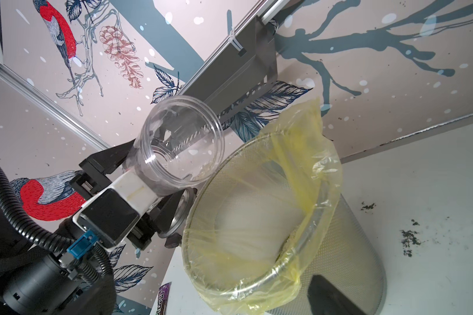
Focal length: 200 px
gripper tip distance to the bin located at column 355, row 252 ... 11.1 in
